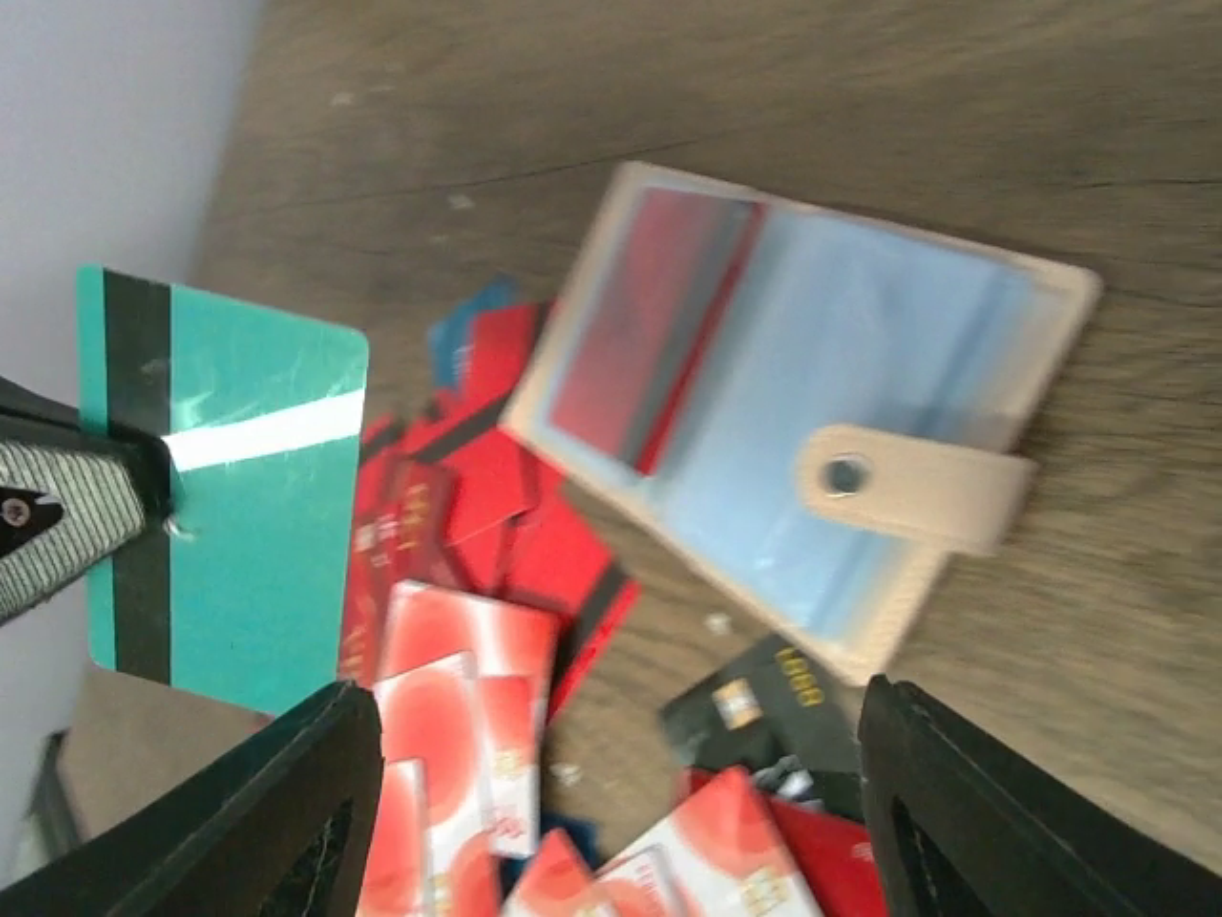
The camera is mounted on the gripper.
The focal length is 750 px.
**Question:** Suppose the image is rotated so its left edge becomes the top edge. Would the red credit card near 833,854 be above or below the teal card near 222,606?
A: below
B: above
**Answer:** A

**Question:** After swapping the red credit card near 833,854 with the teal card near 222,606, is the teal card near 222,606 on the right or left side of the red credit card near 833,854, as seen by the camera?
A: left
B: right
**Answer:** B

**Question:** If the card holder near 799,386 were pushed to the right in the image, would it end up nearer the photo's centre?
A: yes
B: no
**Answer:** B

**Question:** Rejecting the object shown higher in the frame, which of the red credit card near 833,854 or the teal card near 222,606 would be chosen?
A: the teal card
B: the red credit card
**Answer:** B

